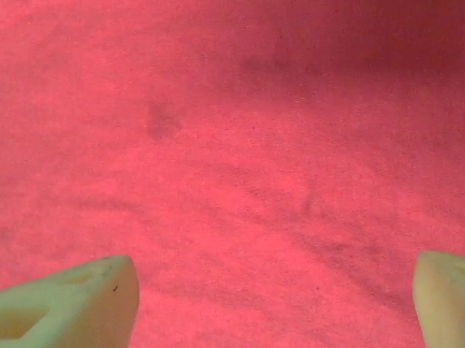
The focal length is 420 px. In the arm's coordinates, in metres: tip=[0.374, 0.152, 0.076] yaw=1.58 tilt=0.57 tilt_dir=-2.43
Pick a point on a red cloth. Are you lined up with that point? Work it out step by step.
Red cloth: at (271, 121)
Where the gripper would land: (340, 210)
Error right in the image: about -0.026 m
Error up in the image: about 0.032 m
Image right, in the arm's axes = (cos(yaw), sin(yaw)) = (cos(1.58), sin(1.58)) = (-0.009, 1.000)
Image up, in the arm's axes = (-sin(yaw), cos(yaw)) = (-1.000, -0.009)
Move = error right * image right + error up * image up = -0.026 * (-0.009, 1.000) + 0.032 * (-1.000, -0.009) = (-0.032, -0.026) m
Goal = tip + move = (0.374, 0.152) + (-0.032, -0.026) = (0.342, 0.126) m
Distance to move = sqrt((-0.032)^2 + (-0.026)^2) = 0.041 m
Lined up (within 0.02 m)? 0.041 >= 0.02, so no
